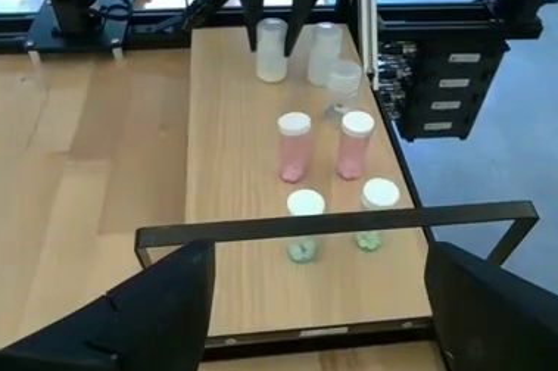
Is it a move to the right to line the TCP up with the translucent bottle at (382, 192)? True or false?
true

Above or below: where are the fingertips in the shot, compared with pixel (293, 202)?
below

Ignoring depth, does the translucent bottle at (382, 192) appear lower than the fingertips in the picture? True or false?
false

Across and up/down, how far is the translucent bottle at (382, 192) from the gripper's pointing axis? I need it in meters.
right: 0.063 m / down: 0.070 m

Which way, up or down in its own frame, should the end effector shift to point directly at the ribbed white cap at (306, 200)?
down

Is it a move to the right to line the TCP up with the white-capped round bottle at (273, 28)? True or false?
false

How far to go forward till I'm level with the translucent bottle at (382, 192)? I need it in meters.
0.227 m

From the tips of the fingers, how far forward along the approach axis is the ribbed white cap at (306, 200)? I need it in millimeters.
218 mm

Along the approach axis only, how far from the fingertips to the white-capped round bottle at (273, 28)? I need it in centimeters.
42.2 cm

